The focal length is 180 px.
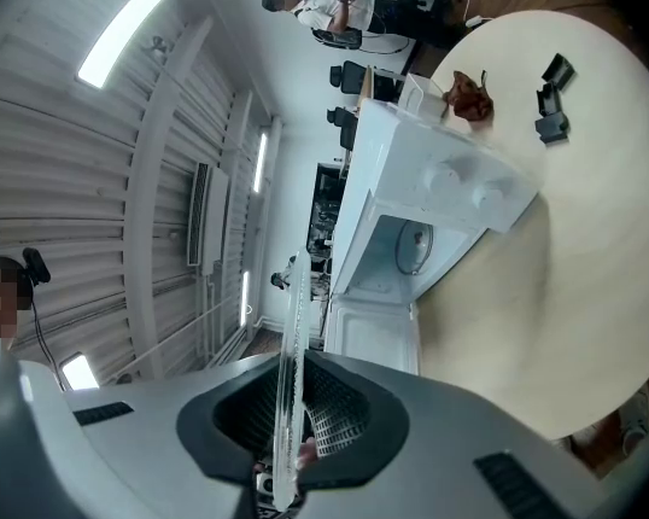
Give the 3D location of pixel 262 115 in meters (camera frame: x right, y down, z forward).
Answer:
(-1.240, -3.155, 3.184)

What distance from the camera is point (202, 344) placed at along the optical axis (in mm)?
2620

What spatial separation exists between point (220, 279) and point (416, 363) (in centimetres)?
327.8

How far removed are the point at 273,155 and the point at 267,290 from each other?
3.17 meters

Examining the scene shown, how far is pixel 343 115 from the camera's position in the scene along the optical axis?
2763 mm

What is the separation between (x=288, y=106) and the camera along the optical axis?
10.075ft

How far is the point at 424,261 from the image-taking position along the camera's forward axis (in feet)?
1.46

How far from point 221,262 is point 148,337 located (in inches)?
70.01

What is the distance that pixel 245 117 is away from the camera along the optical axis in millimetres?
2607

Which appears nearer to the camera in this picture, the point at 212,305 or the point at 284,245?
the point at 212,305

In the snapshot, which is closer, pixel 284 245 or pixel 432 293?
pixel 432 293

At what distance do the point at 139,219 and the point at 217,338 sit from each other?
270.8cm

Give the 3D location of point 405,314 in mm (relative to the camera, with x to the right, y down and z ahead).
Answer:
(238, 156, 500)

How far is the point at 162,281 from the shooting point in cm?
177.9

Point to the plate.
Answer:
[292, 343]

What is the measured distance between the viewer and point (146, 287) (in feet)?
4.28

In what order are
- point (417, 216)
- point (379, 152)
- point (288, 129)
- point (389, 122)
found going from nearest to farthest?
point (389, 122)
point (379, 152)
point (417, 216)
point (288, 129)

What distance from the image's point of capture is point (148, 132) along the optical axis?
1059 millimetres
